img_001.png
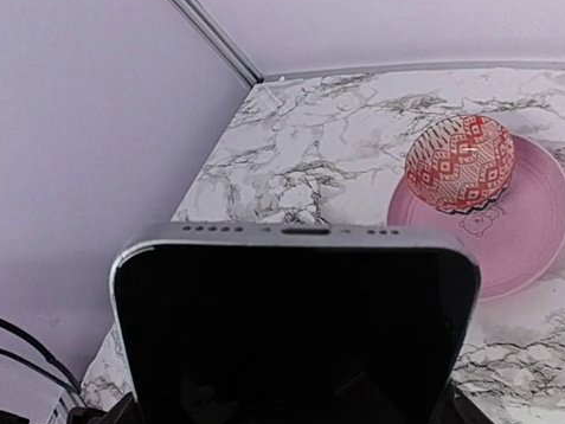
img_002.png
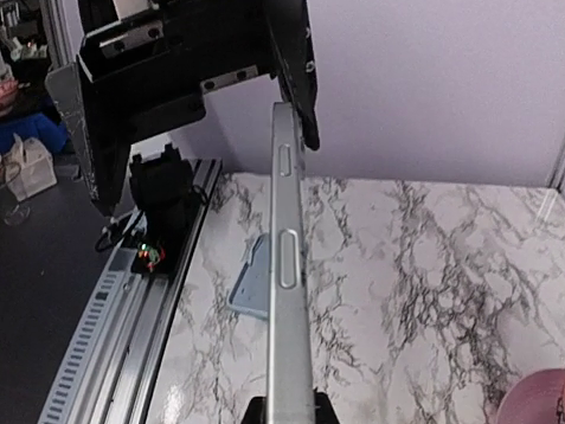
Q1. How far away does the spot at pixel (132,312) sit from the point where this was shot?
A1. That's 513mm.

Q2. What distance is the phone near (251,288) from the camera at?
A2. Around 546mm.

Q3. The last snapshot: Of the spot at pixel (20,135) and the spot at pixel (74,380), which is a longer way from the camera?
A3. Farther: the spot at pixel (20,135)

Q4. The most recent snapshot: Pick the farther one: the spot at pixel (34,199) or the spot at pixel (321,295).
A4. That's the spot at pixel (34,199).

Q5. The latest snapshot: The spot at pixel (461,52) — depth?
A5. That's 643mm.

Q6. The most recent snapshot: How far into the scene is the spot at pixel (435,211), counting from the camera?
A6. 677mm or so.

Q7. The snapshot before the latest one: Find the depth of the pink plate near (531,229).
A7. Looks like 349mm.

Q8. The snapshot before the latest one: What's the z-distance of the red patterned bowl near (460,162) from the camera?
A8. I'd say 423mm.

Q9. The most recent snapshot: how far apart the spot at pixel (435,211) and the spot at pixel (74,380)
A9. My estimate is 613mm.

